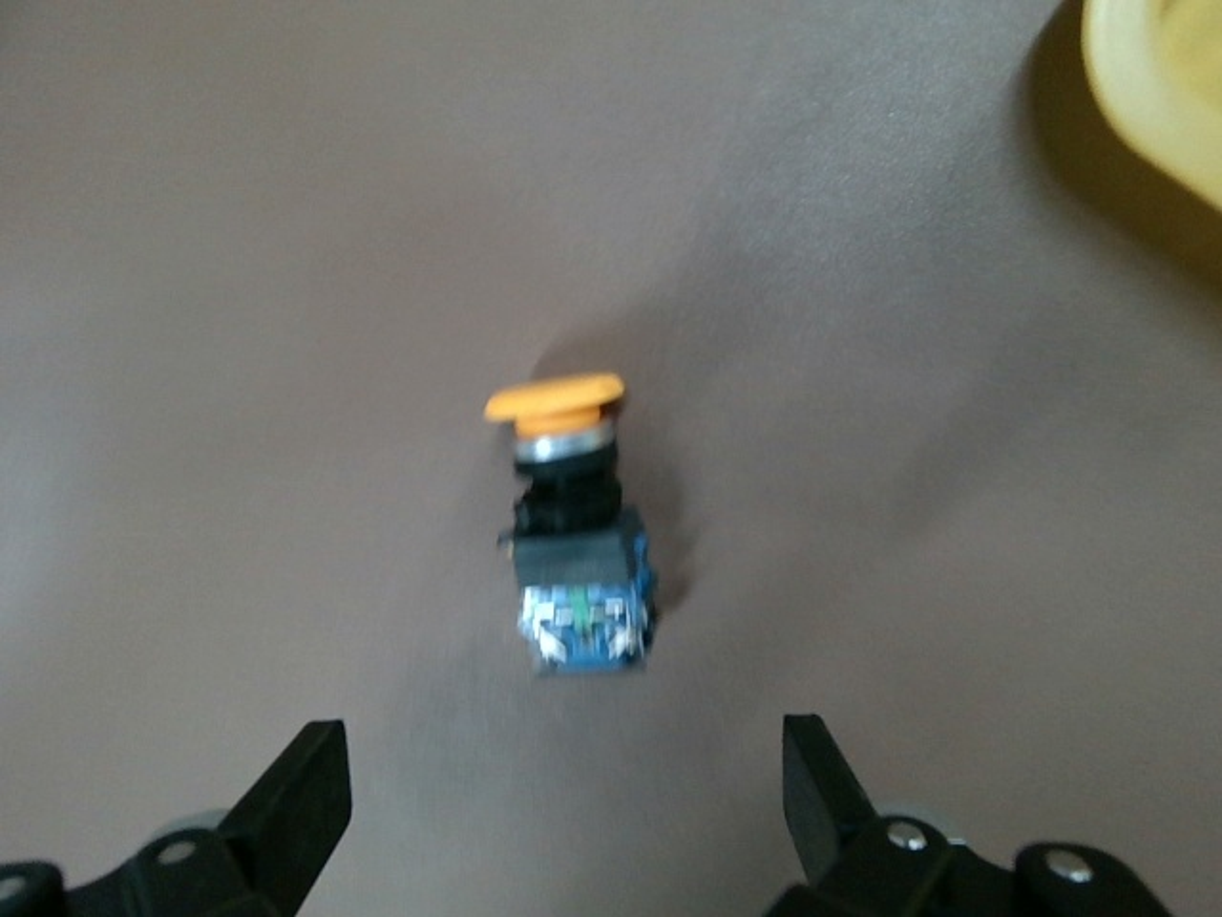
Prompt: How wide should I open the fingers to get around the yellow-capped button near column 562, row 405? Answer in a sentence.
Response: That'd be about 0.016 m.

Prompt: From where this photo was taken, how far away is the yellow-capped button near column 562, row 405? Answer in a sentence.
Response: Its depth is about 0.195 m.

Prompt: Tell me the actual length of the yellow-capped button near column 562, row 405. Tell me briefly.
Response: 0.037 m.

